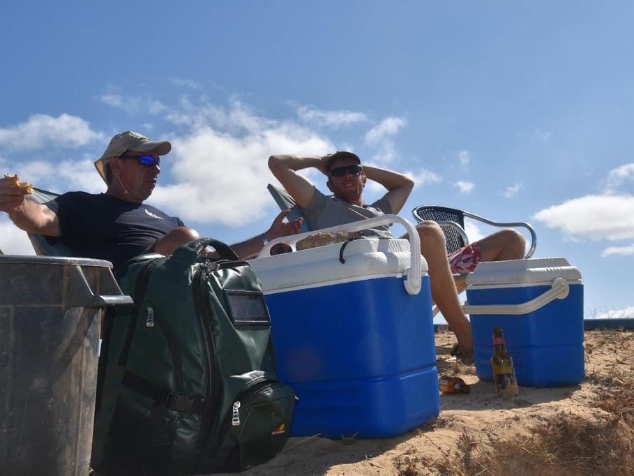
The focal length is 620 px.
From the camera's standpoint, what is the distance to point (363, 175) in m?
4.44

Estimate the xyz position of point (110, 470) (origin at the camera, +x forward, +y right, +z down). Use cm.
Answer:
(199, -65, 73)

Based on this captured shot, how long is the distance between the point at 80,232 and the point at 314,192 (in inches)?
61.4

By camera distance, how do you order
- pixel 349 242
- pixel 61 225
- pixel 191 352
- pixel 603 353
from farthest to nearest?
pixel 603 353 > pixel 61 225 > pixel 349 242 > pixel 191 352

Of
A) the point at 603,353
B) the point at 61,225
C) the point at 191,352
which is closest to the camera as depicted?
the point at 191,352

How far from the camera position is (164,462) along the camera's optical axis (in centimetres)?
191

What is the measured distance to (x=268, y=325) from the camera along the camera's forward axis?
2172mm

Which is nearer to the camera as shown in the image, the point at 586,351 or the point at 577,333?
the point at 577,333

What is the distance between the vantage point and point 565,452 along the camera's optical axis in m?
2.74

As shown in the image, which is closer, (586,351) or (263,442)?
(263,442)

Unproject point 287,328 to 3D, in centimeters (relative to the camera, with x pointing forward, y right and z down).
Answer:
(244, -12, 35)

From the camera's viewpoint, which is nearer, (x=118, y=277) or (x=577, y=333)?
(x=118, y=277)

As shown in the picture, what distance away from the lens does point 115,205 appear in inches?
124

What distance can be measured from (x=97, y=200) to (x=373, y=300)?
1.59 metres

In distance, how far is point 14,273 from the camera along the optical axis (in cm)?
138

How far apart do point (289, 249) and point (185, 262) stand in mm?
1257

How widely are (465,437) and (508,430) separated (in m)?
0.29

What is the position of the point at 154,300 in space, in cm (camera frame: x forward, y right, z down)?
(197, -51, 20)

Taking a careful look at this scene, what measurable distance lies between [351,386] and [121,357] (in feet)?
2.71

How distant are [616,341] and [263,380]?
12.9 ft

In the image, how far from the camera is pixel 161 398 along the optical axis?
1.93 metres

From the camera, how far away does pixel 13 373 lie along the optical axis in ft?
4.50

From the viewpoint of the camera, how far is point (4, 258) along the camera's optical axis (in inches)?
53.6
